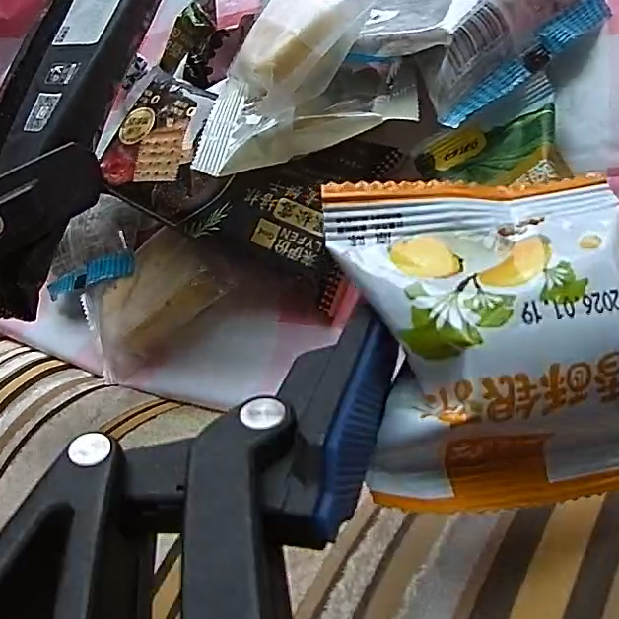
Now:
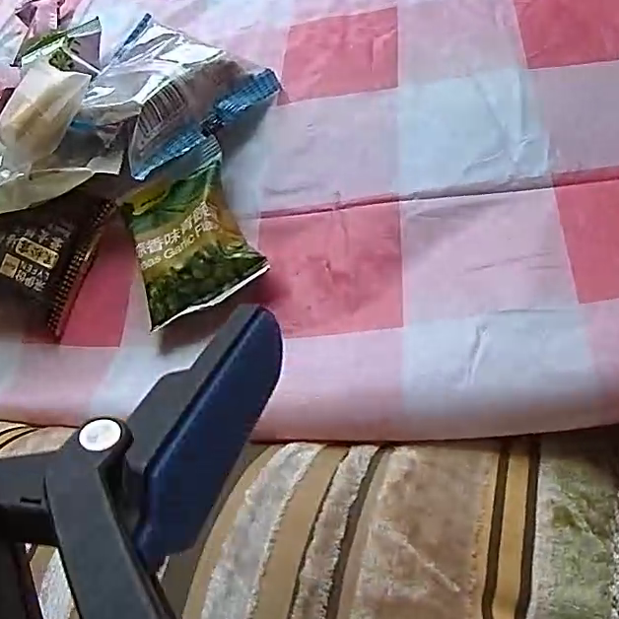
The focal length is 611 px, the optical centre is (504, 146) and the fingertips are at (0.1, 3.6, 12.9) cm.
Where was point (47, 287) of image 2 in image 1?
[319, 260]
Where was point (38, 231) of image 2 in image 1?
[305, 190]
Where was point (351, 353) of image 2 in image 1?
out of view
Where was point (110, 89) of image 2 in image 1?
[394, 12]
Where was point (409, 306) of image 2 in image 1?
out of view
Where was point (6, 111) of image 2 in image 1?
[252, 43]
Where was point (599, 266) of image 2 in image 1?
out of view
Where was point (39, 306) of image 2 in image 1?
[308, 283]
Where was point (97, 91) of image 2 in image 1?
[375, 15]
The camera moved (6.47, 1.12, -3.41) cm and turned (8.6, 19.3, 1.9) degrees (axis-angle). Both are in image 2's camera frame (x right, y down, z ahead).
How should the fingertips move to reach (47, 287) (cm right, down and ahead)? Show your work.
In image 1: (319, 260)
Lens distortion: too large to triangulate
Depth by eye ≈ 19.1 cm
Right of the camera ≈ -18.5 cm
Down from the camera ≈ 5.7 cm
Offset = (right, down, depth) - fingertips = (-18.5, 5.7, 19.1) - (0.1, 3.6, 12.9) = (-18.6, 2.1, 6.2) cm
Between the fingers? no
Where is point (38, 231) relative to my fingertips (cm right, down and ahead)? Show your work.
In image 1: (305, 190)
Lens distortion: too large to triangulate
Depth by eye ≈ 20.1 cm
Right of the camera ≈ -19.7 cm
Down from the camera ≈ 3.6 cm
Offset = (right, down, depth) - fingertips = (-19.7, 3.6, 20.1) - (0.1, 3.6, 12.9) = (-19.8, 0.0, 7.2) cm
Between the fingers? no
